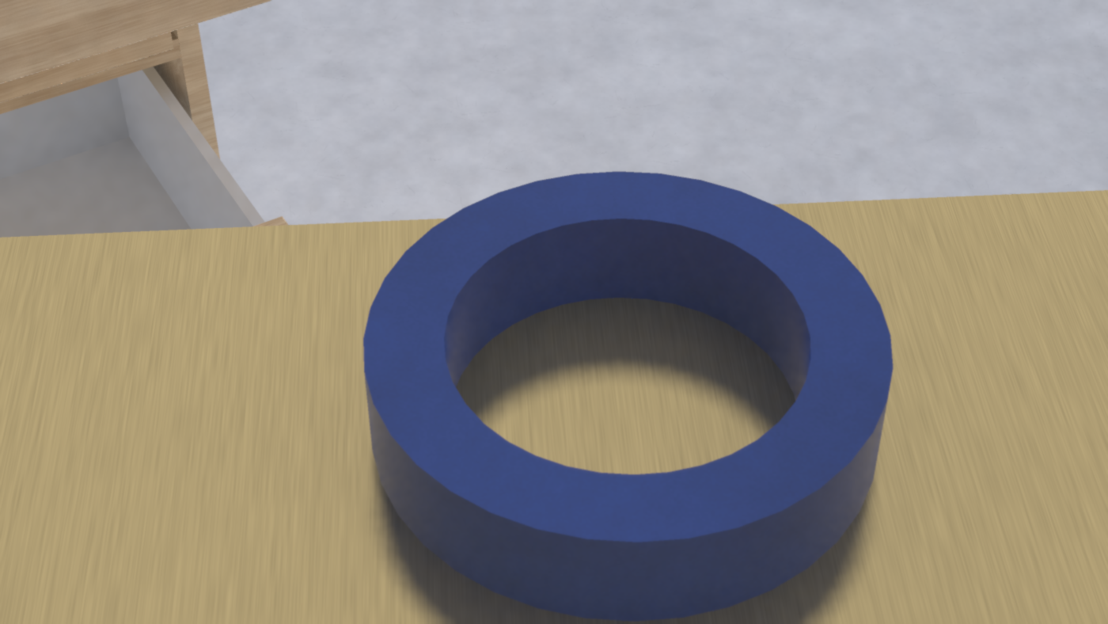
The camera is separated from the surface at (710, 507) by 34.2 centimetres.
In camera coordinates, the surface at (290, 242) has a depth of 43.4 centimetres.
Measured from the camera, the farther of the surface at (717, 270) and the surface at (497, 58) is the surface at (497, 58).
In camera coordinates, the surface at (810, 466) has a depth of 35.0 centimetres.
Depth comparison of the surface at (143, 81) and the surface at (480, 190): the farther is the surface at (480, 190).
